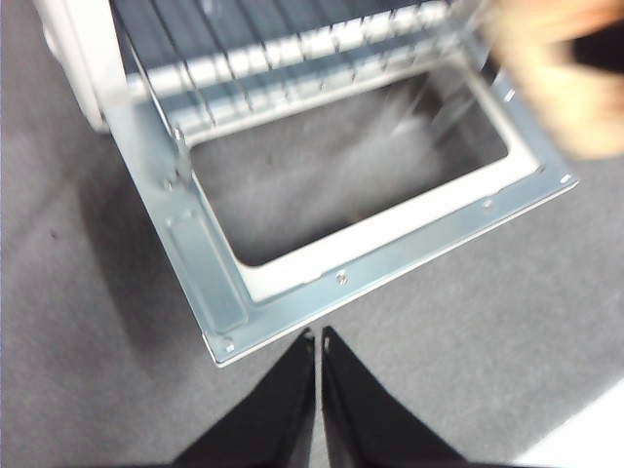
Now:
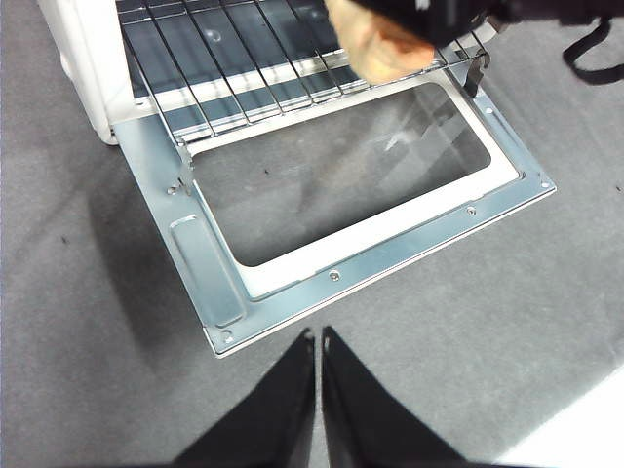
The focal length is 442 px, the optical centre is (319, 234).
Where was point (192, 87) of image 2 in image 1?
[190, 69]
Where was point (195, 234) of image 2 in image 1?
[194, 233]
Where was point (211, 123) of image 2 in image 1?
[210, 109]
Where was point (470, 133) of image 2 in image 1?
[486, 121]
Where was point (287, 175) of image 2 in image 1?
[291, 167]
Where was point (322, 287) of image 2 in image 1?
[328, 290]
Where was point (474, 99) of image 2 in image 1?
[492, 86]
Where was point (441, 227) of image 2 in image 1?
[455, 226]
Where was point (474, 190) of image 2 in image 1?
[490, 184]
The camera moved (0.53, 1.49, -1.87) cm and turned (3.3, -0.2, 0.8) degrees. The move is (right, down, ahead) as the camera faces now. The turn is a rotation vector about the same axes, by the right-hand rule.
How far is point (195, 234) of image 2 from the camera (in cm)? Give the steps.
Match in image 1: (194, 233)
Lens distortion: small
Corrected for the turn = (194, 233) rotated by (-3.3, 0.2, -0.8) degrees = (196, 260)
Shift in y = 260 - 234 = 26 px
Pixels from centre = 260 - 234 = 26 px
Depth = (focal length · move down - pixels from centre · move ahead) / shift = (442 · 1.49 - 26 · (-1.87)) / 26 = (658.58 - (-48.62)) / 26 = 707.2 / 26 = 27.2 cm
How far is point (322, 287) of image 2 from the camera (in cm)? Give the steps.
Match in image 1: (328, 290)
Lens distortion: small
Corrected for the turn = (328, 290) rotated by (-3.3, 0.2, -0.8) degrees = (331, 316)
Shift in y = 316 - 287 = 29 px
Pixels from centre = 316 - 234 = 82 px
Depth = (focal length · move down - pixels from centre · move ahead) / shift = (442 · 1.49 - 82 · (-1.87)) / 29 = (658.58 - (-153.34)) / 29 = 811.92 / 29 = 28.0 cm
